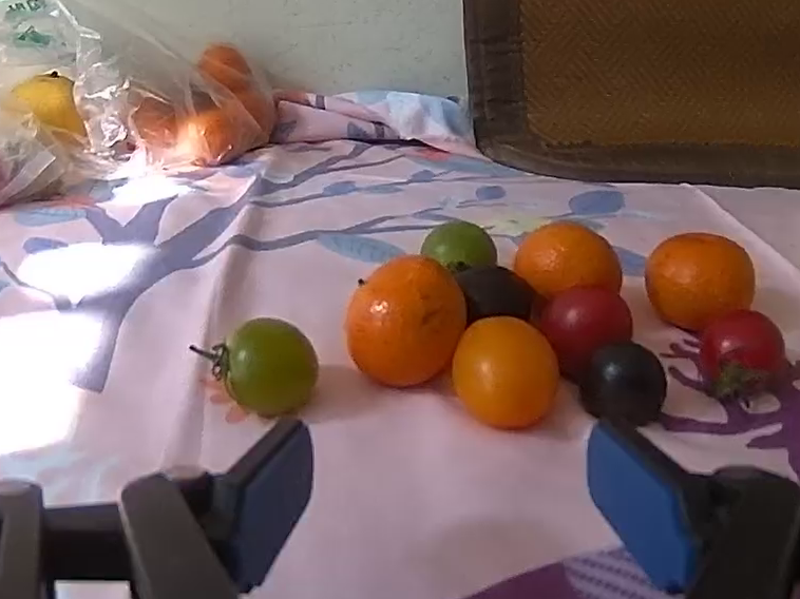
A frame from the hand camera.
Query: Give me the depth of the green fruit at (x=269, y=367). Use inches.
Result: 8.3 inches
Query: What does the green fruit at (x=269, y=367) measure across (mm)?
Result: 27 millimetres
